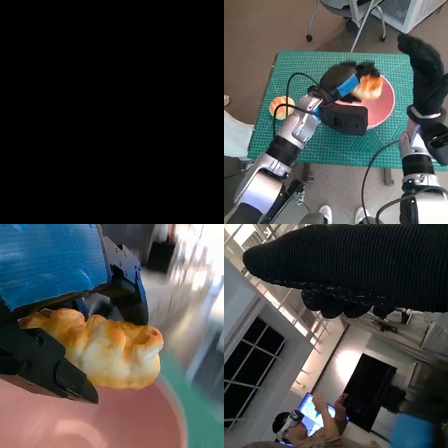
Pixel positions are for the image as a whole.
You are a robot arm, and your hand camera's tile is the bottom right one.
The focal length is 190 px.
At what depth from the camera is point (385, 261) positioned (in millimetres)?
61

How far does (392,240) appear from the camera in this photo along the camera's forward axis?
0.060m

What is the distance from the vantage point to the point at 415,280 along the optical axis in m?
0.060

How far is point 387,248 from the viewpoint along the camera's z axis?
0.060 metres

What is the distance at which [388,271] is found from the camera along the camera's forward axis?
0.062 m

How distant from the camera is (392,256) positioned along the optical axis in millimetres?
60

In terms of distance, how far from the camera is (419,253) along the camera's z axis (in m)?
0.057

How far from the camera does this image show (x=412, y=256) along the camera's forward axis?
5.8cm

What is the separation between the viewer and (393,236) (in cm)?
6.0
